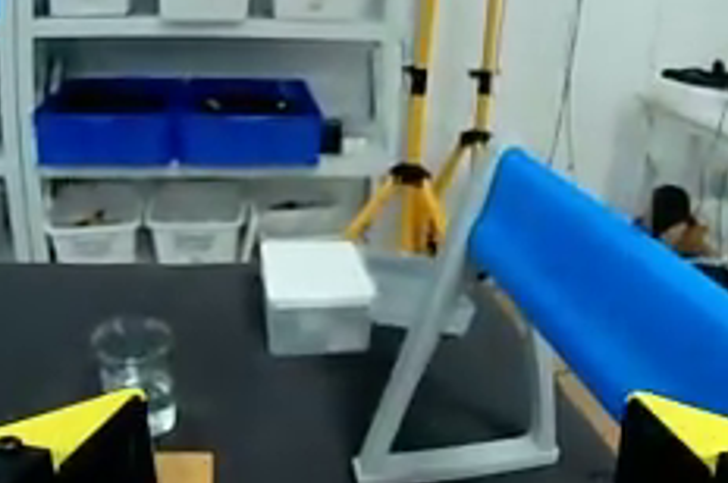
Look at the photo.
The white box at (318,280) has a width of 10.4 centimetres.
